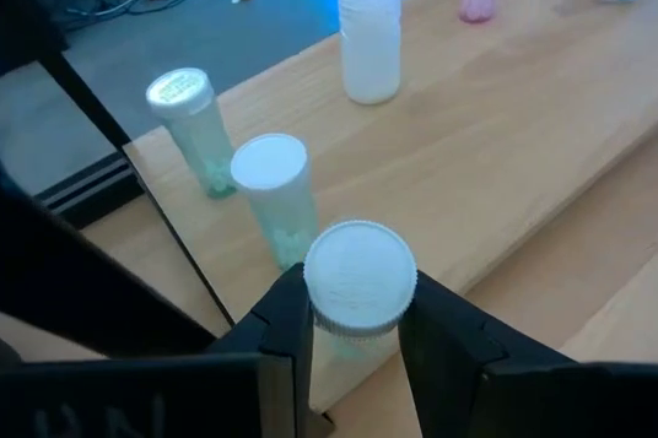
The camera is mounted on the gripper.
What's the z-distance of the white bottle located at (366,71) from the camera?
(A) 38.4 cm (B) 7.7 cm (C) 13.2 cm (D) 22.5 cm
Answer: (D)
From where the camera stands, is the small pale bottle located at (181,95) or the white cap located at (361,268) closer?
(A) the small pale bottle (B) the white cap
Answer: (B)
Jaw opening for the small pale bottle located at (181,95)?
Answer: 2.3 cm.
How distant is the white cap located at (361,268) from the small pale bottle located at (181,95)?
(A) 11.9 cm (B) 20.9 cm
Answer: (A)
